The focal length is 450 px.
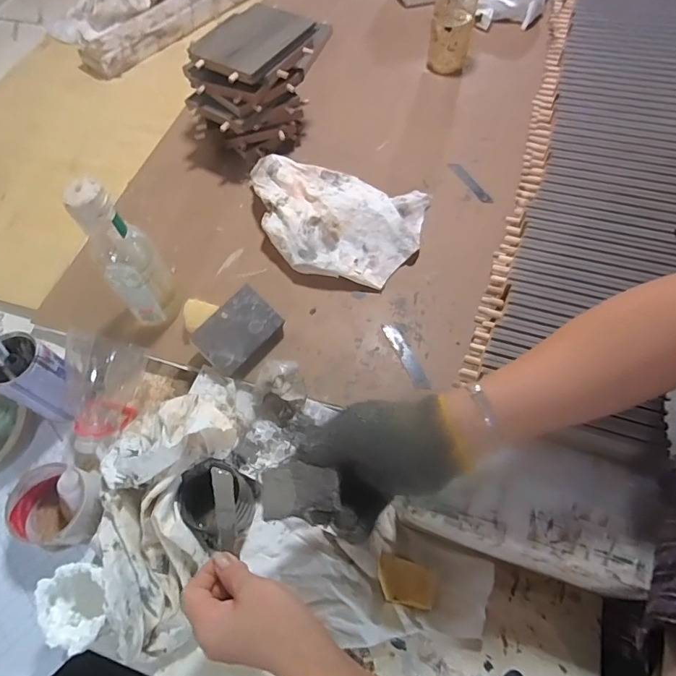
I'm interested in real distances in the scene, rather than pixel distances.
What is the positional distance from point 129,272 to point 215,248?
20.4cm

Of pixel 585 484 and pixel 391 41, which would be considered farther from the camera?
pixel 391 41

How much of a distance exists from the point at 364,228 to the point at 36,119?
72.7cm

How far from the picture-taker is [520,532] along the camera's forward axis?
389 mm

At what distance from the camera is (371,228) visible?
624 millimetres

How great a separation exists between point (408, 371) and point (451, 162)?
0.392 m

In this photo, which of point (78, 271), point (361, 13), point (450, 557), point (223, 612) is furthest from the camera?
point (361, 13)

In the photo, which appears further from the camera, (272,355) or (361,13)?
(361,13)

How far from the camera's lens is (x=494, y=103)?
0.827 m

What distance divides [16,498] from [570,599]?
0.576m

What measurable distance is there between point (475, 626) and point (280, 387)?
0.305 metres

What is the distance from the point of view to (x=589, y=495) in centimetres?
39.6

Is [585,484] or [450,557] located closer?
[585,484]

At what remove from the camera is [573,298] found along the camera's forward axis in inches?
23.04

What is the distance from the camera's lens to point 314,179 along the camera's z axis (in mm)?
655

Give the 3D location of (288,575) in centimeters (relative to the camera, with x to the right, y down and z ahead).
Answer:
(-5.1, 24.0, 45.4)

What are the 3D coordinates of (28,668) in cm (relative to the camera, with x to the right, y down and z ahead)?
(-30.9, 32.9, 44.3)

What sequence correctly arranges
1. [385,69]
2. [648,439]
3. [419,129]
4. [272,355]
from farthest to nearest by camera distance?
[385,69], [419,129], [272,355], [648,439]

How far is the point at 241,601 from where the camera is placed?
0.344 metres

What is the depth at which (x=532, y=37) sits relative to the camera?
3.007 feet

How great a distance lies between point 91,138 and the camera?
85.6 centimetres

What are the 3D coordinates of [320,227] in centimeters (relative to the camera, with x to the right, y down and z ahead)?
(-2.4, -15.1, 61.9)

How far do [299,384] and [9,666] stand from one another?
40.5 cm
